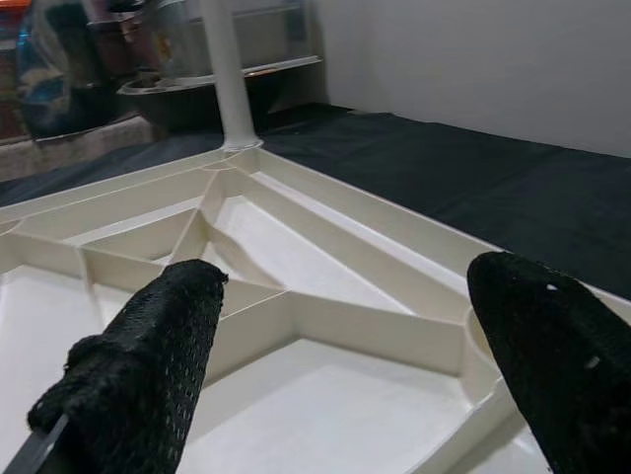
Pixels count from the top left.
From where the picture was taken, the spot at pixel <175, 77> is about 81.6 centimeters away.
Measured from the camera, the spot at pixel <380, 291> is 26.8 centimeters away.
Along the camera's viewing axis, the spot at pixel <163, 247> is 35.2 centimeters out.
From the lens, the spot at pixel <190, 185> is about 47.3 centimeters away.
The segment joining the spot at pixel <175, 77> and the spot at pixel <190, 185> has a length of 45.6 centimeters.
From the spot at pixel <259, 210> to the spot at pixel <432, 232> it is 18.6 centimeters.
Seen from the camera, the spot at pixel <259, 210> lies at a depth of 40.7 centimeters.
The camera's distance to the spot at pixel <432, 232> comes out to 29.2 centimeters.
